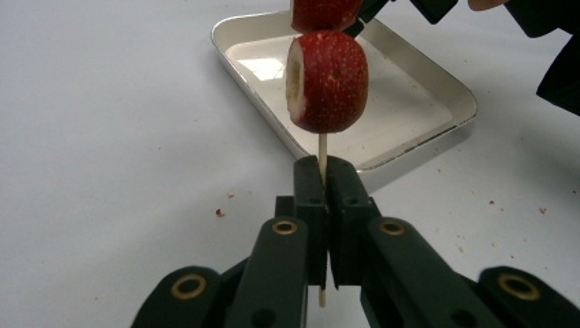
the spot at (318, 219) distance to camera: 7.3 cm
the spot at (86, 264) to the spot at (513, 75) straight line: 36.2 cm
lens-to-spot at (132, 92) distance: 17.3 cm
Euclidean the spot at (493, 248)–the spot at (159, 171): 17.4 cm
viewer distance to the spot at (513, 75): 28.4 cm
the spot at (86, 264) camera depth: 11.2 cm
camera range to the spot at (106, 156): 14.3 cm
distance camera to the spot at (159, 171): 14.3 cm
